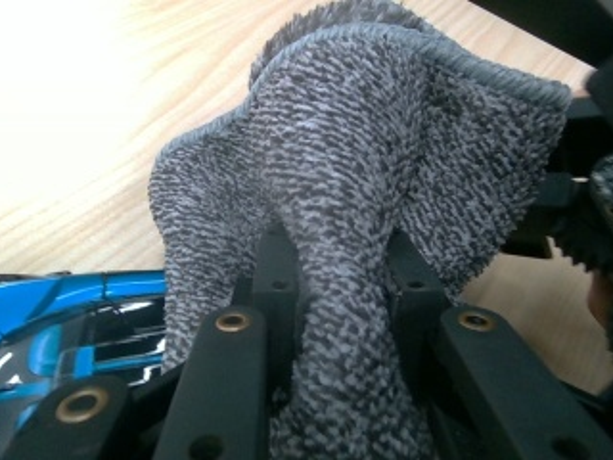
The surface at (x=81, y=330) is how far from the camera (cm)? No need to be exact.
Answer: The surface at (x=81, y=330) sits about 11 centimetres away.
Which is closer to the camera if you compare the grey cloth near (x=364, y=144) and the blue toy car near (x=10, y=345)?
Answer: The grey cloth is closest.
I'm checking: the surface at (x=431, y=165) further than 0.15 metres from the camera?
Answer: No.
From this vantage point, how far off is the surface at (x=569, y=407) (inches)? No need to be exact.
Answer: 2 inches from the camera.
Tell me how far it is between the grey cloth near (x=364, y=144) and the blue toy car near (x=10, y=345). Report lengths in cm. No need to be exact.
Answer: Roughly 10 centimetres in a straight line.
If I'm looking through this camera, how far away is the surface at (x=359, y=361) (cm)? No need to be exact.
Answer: That's 7 centimetres.
